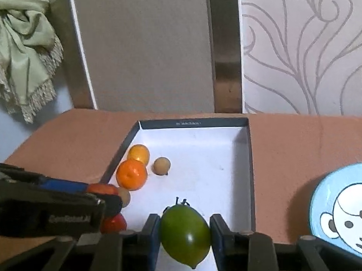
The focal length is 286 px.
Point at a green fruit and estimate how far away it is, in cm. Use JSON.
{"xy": [185, 238], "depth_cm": 13.2}
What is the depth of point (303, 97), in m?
0.585
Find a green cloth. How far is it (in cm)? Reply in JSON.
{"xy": [2, 4], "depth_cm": 41.1}
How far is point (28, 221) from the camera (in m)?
0.120
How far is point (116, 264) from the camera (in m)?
0.073
